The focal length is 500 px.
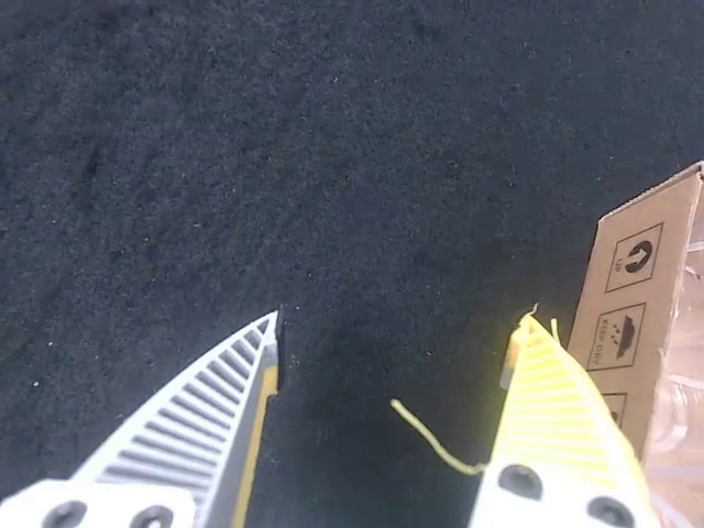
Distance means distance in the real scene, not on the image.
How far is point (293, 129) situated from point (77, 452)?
0.137 meters

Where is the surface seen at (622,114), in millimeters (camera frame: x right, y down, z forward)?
(133, -67, 236)

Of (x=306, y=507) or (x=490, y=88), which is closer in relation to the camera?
(x=306, y=507)

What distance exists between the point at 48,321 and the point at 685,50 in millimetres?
317

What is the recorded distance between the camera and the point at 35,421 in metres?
0.156

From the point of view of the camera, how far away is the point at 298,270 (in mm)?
185

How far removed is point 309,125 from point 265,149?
0.070ft

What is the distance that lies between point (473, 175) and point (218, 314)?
11.8 centimetres

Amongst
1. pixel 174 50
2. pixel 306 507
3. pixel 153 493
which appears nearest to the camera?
pixel 153 493

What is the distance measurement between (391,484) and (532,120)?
0.164 metres

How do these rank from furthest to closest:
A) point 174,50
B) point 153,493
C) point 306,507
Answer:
point 174,50
point 306,507
point 153,493

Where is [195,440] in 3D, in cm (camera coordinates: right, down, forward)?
(-2.5, 3.2, 8.6)

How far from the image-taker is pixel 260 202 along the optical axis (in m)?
0.190

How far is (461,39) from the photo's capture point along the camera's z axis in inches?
9.16

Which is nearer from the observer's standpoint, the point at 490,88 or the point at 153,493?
the point at 153,493

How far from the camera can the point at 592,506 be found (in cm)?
7.3

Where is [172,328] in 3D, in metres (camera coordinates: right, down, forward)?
(-0.057, 0.024, 0.171)

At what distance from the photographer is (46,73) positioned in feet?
0.628

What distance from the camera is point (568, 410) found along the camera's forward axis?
95mm

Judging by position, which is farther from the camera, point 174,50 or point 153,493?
point 174,50

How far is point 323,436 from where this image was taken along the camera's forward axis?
16.9 cm

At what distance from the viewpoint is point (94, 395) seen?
0.527 ft
